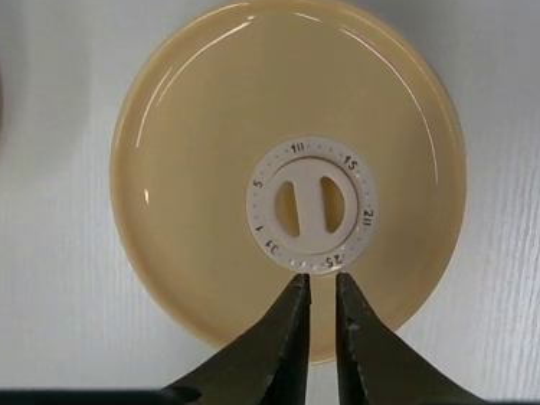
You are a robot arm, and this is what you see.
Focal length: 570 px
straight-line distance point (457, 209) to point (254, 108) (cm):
7
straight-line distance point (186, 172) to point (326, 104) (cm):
5
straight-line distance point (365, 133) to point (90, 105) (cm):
16
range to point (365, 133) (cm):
17
